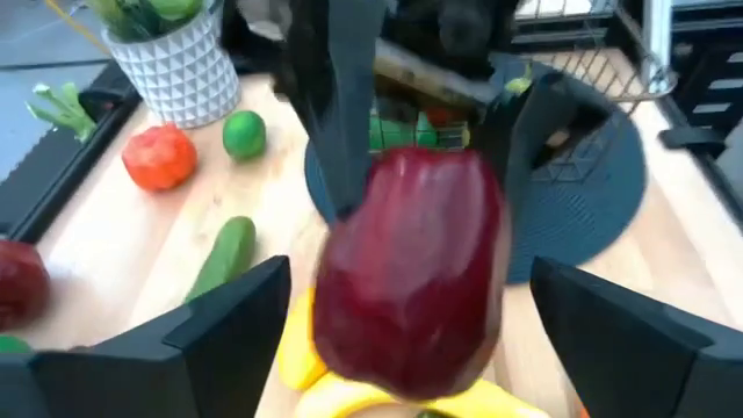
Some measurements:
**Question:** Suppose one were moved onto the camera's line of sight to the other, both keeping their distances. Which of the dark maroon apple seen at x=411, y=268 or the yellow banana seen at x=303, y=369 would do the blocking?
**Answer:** The dark maroon apple

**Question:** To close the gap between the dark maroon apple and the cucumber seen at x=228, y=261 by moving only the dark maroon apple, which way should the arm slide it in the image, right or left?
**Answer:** Left

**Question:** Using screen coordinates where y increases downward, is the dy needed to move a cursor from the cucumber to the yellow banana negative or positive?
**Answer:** Positive

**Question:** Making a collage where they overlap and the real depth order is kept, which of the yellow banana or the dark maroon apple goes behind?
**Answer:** The yellow banana

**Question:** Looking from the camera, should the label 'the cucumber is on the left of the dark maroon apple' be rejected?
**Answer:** No

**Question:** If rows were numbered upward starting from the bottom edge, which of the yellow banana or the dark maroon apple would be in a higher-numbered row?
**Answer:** The dark maroon apple

